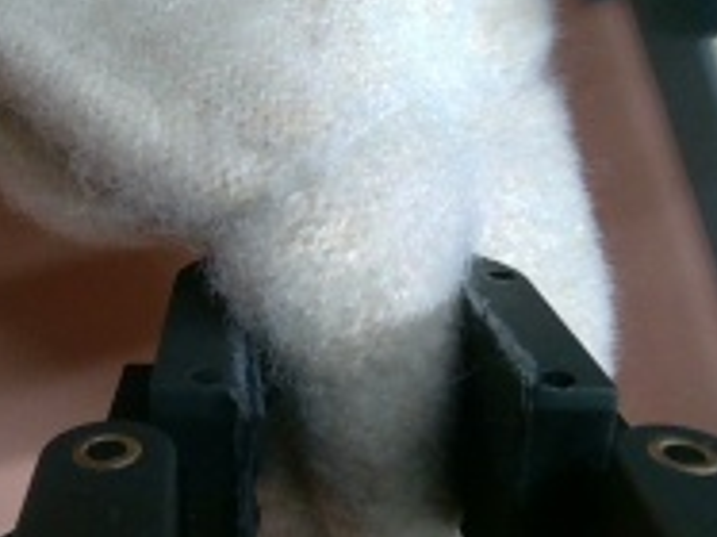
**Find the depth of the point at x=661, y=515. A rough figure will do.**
~6 cm

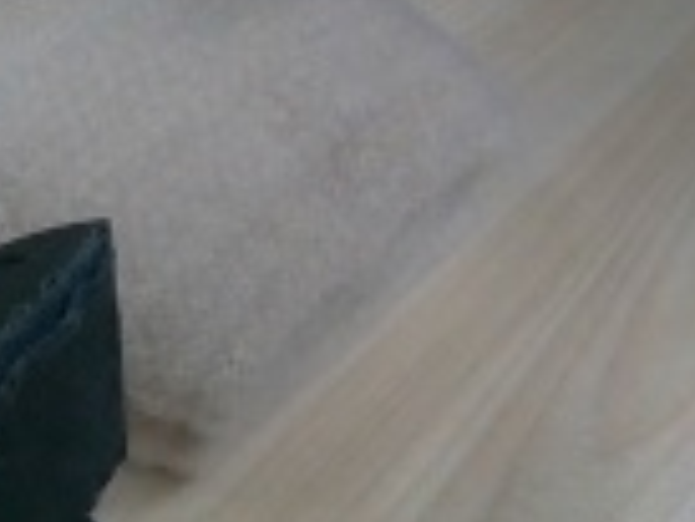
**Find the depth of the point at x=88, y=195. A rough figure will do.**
~15 cm

